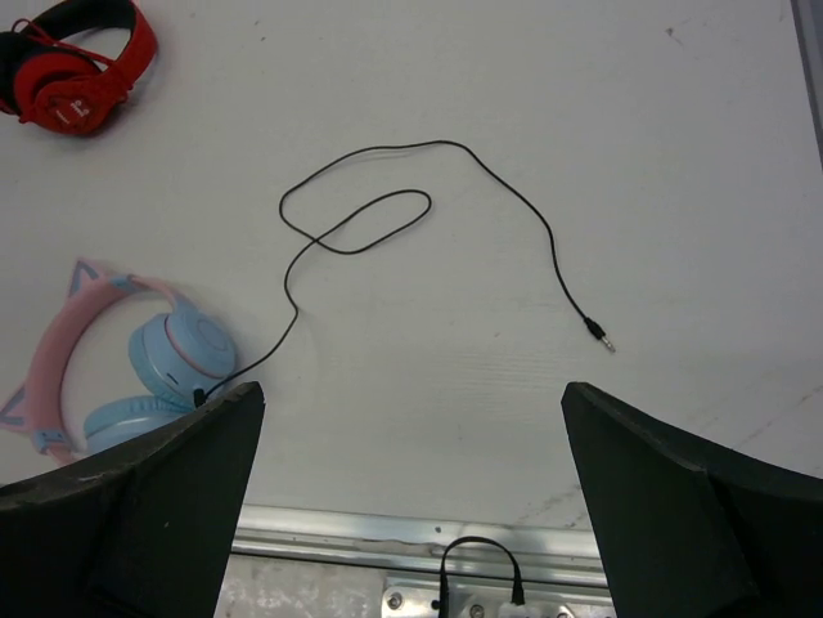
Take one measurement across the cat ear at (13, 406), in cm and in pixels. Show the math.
Real size ≈ 3.4 cm
Edges: (13, 394), (13, 430)
Size in the image = 430 − 394 = 36 px
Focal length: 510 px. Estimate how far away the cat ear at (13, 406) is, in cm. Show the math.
Depth = focal length × real size ÷ size in the image = 510 × 3.4 ÷ 36 = 48.2 cm
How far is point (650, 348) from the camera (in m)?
0.39
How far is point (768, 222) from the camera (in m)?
0.40
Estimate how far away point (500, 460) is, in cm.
39.0
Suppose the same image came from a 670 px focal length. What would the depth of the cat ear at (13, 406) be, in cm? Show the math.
Depth = focal length × real size ÷ size in the image = 670 × 3.4 ÷ 36 = 63.3 cm
